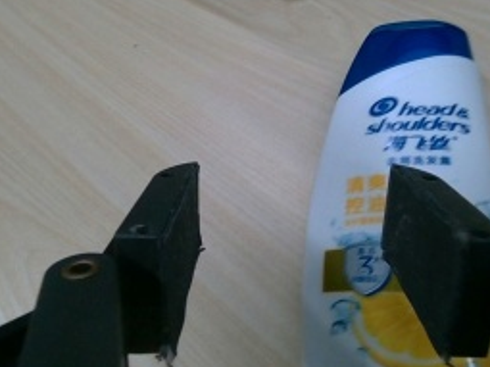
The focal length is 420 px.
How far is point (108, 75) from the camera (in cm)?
22.1
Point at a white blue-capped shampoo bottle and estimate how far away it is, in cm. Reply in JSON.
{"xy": [408, 120], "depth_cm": 13.8}
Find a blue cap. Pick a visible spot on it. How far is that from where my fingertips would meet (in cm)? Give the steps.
Where the fingertips would meet: pixel (283, 195), depth ≈ 11.2 cm
Blue cap: pixel (402, 43), depth ≈ 16.0 cm
Ahead = object depth - fingertip depth = 16.0 - 11.2 = 4.8 cm
Right of the fingertips ≈ 5.0 cm
Down from the fingertips ≈ -5.5 cm
Total distance = √(ahead² + right² + down²) = √(4.8² + 5.0² + (-5.5)²) = 8.8 cm
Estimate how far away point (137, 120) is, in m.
0.202
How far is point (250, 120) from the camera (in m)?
0.193
